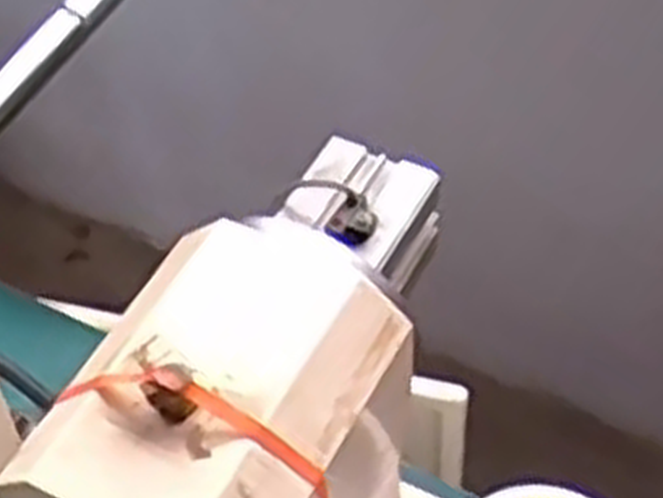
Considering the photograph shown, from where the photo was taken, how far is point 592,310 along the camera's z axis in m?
1.548

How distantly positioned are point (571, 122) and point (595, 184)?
0.087m

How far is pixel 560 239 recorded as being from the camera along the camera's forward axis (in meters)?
1.507

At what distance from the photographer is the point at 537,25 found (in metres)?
1.314

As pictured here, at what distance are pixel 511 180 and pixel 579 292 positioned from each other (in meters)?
0.164

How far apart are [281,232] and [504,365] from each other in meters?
1.203

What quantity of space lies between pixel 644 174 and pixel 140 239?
0.731 m

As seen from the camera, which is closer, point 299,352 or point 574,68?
point 299,352

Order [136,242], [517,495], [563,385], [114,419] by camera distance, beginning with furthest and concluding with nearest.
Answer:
[136,242]
[563,385]
[517,495]
[114,419]

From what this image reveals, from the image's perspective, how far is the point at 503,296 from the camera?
1.601 m

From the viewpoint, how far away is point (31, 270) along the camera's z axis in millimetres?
1699

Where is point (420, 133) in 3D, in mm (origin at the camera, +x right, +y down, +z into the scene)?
(105, -135, 1525)

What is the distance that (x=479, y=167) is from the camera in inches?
59.31

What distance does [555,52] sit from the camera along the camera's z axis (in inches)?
52.19

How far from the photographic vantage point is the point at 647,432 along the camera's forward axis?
1617 mm

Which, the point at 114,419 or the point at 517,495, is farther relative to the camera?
the point at 517,495

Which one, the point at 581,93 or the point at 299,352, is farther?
the point at 581,93

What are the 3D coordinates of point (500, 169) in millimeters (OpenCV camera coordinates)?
(193, -91, 1493)

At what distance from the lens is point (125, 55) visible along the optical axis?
1.587 metres

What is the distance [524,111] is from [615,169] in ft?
0.379

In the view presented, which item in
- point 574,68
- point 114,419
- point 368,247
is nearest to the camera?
point 114,419

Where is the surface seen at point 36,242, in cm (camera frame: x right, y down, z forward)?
(-40.2, -0.9, 173.9)

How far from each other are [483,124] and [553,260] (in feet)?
0.647
